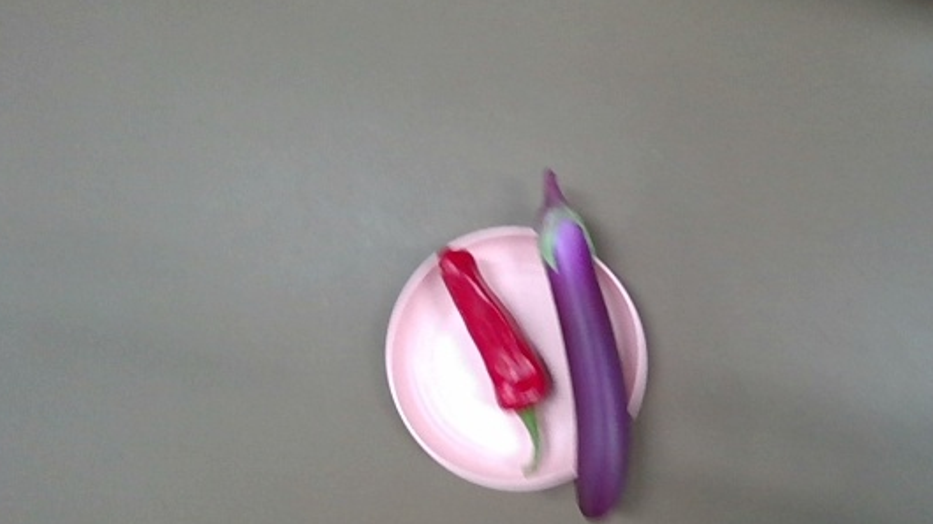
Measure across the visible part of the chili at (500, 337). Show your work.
Real size ≈ 14.7 cm
Edge pixels: (462, 250), (540, 427)
Size in the image = √((540 - 462)² + (427 - 250)²) = 193 px
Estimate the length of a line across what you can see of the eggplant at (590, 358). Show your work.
Real size ≈ 22.0 cm
Edge pixels: (568, 206), (612, 508)
Size in the image = √((612 - 568)² + (508 - 206)²) = 305 px
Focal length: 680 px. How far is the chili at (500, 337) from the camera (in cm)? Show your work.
Distance = focal length × real size / size in the image = 680 × 14.7 / 193 = 51.8 cm
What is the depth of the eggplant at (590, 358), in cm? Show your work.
Distance = focal length × real size / size in the image = 680 × 22.0 / 305 = 49.0 cm
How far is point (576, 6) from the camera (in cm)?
53.8
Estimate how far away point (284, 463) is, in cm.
56.4
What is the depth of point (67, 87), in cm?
56.8
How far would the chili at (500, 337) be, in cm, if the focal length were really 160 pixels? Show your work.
Distance = focal length × real size / size in the image = 160 × 14.7 / 193 = 12.2 cm
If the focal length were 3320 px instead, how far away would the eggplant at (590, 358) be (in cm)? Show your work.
Distance = focal length × real size / size in the image = 3320 × 22.0 / 305 = 239.5 cm
